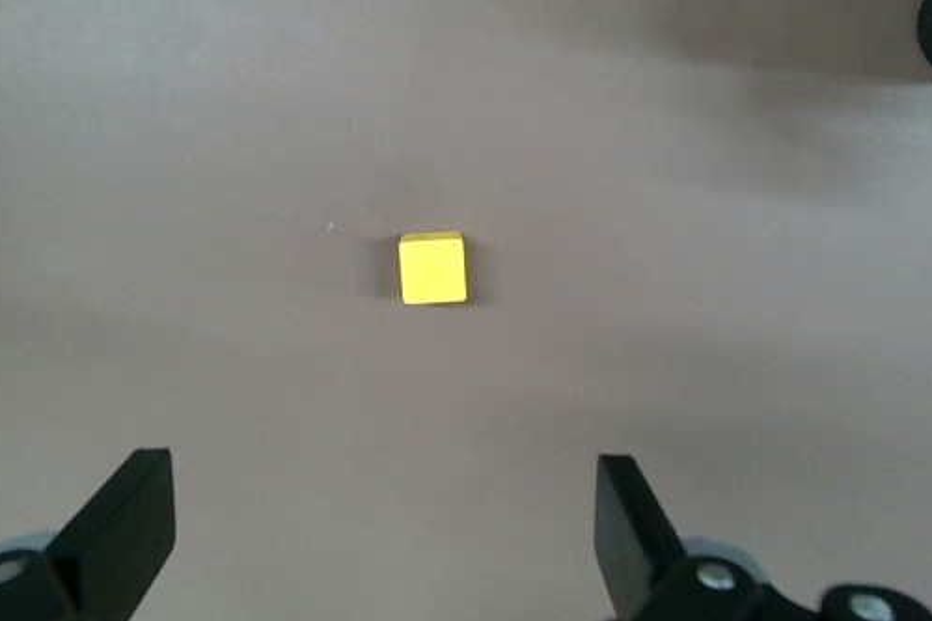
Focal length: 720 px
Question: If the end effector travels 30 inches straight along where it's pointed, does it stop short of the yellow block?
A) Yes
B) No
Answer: B

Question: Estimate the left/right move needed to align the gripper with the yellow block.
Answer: 0.3 inches to the right

